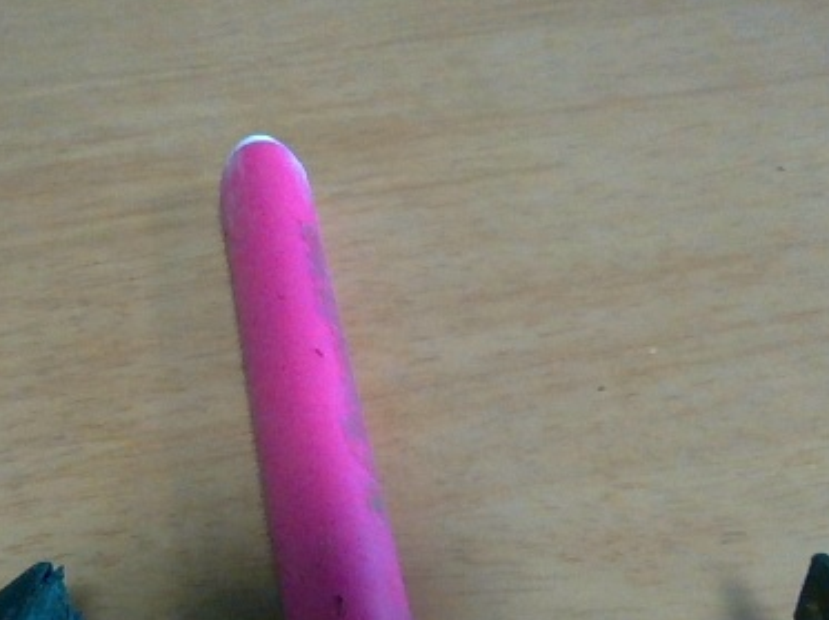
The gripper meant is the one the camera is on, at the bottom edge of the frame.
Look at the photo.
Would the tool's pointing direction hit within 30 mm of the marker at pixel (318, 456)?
yep

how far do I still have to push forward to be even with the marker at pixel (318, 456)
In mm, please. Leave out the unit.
23

